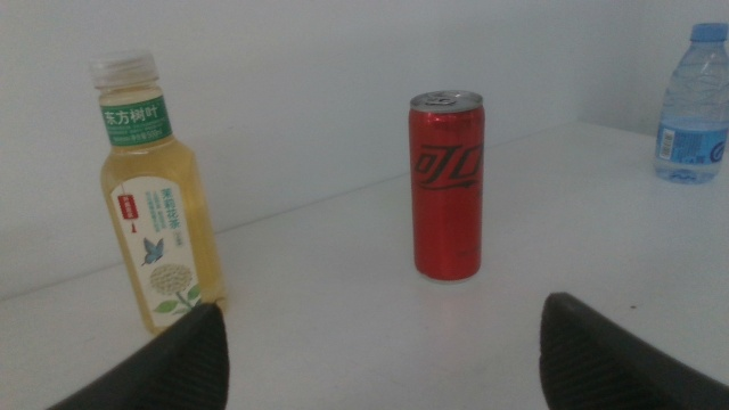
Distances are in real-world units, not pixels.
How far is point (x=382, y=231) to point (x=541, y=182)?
22.4 centimeters

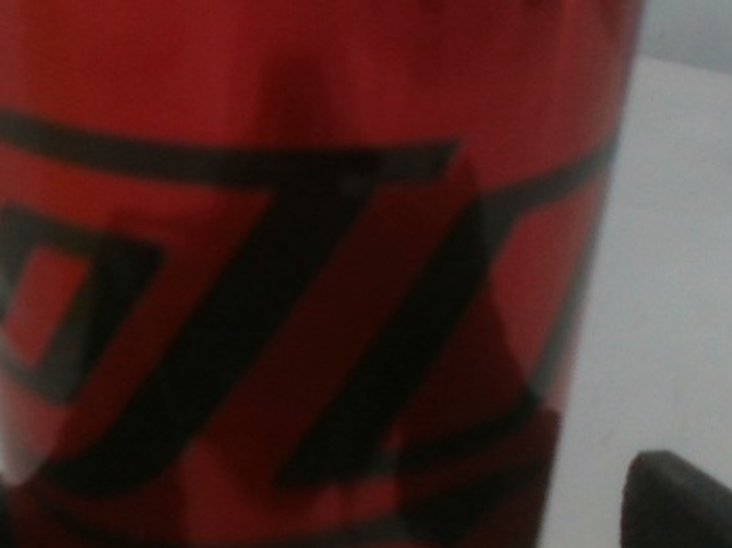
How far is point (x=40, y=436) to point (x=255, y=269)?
3.2 centimeters

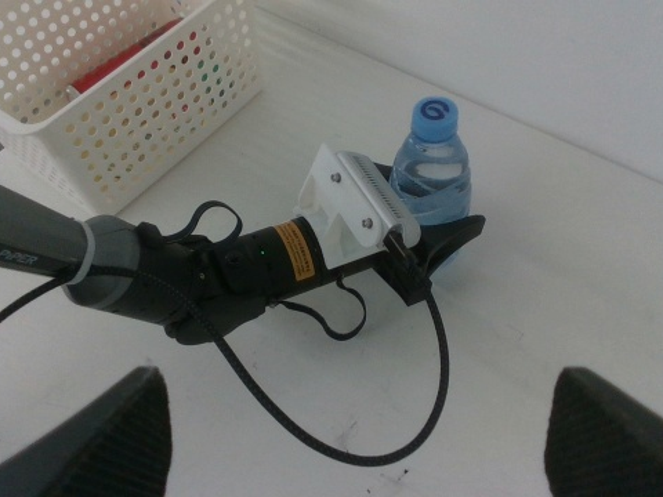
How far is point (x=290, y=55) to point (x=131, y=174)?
24.3 centimeters

